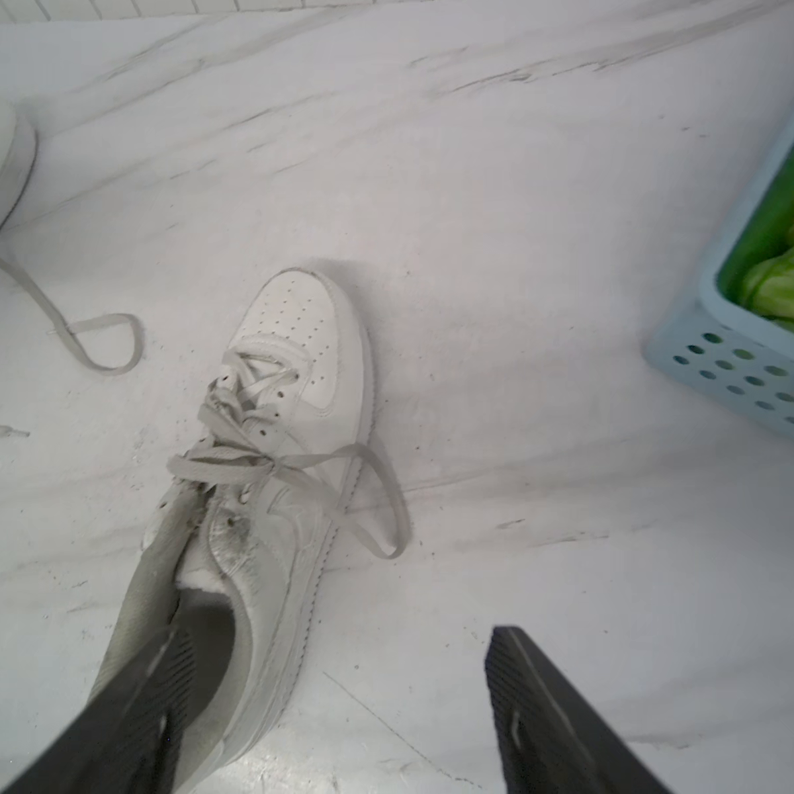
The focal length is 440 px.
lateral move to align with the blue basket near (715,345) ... 19.5 cm to the right.
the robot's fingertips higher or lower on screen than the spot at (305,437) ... Lower.
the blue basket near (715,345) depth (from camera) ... 23.0 cm.
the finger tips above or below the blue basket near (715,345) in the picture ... Below.
